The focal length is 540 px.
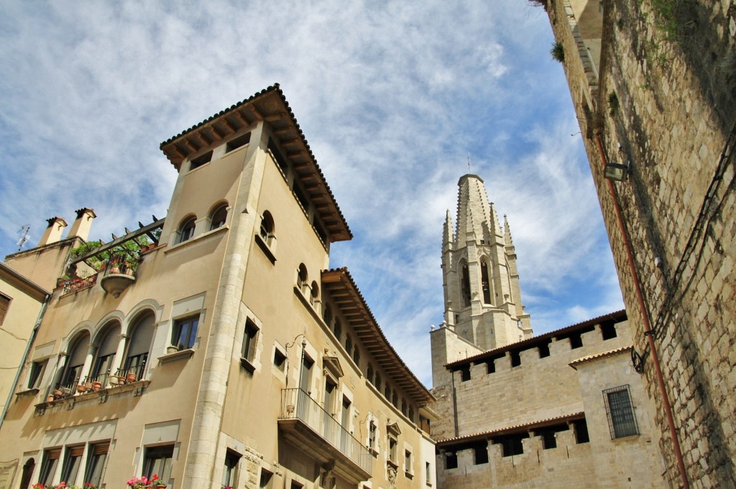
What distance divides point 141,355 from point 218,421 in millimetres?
3506

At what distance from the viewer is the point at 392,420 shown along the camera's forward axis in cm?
2370

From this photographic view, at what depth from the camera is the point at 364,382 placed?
69.7 feet

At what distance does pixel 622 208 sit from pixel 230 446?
9.30 m

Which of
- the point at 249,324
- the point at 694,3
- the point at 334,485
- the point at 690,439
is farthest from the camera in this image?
the point at 334,485

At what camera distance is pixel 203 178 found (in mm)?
16469

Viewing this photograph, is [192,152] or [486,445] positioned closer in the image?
[192,152]

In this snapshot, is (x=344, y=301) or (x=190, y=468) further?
(x=344, y=301)

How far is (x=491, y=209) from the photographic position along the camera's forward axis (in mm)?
75375

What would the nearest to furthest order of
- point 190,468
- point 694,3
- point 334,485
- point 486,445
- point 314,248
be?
1. point 694,3
2. point 190,468
3. point 334,485
4. point 314,248
5. point 486,445

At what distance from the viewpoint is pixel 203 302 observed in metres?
13.0

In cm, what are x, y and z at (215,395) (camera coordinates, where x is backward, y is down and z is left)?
(-1139, 319, 321)

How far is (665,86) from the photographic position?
7176mm

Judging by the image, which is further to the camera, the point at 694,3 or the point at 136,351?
the point at 136,351

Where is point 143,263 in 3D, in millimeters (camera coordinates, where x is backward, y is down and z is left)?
(-15273, 530, 6366)

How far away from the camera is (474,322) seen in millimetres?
61250

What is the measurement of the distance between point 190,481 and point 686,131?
10.1 meters

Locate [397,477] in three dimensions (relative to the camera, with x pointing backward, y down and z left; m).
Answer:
(-22.53, 9.74, -1.25)

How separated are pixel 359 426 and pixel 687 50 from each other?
1654cm

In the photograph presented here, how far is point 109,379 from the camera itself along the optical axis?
13.2 metres

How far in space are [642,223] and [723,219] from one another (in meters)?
3.17

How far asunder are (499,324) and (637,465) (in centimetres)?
3694

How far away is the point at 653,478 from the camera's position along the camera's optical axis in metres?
21.6
